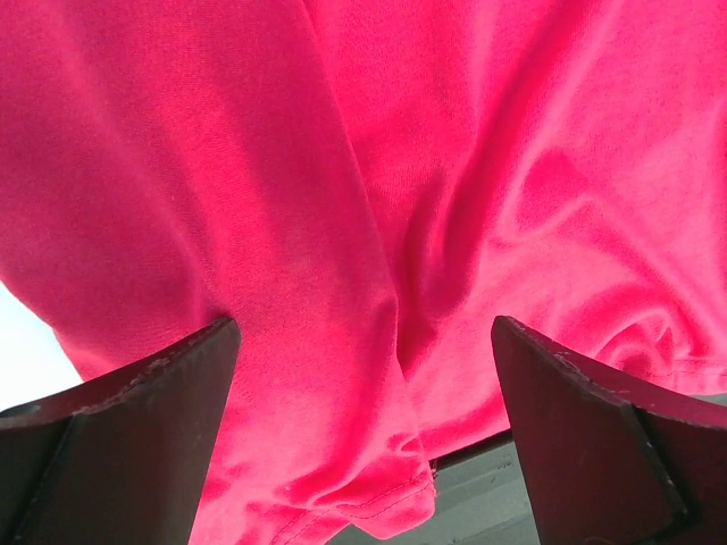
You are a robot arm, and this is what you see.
Which is the more distant of the surface at (27, 343) and the surface at (41, 202)? the surface at (27, 343)
What's the distance to the surface at (16, 194) from the camera position, in millimeters? A rough figure will do. about 117 mm
How far does the surface at (411, 505) lie from the point of view of this shot, in millimeters? A rough figure will do. about 193 mm
Tell me the distance from the viewpoint to the surface at (612, 392). Measure in millimeters. A rough figure will do. about 81 mm
Q: distance between the surface at (255, 145) and the surface at (16, 194), in millimeters? A rough figure will do. about 64 mm
depth of the surface at (36, 175)
Measure in millimeters. A rough figure will do. about 116 mm
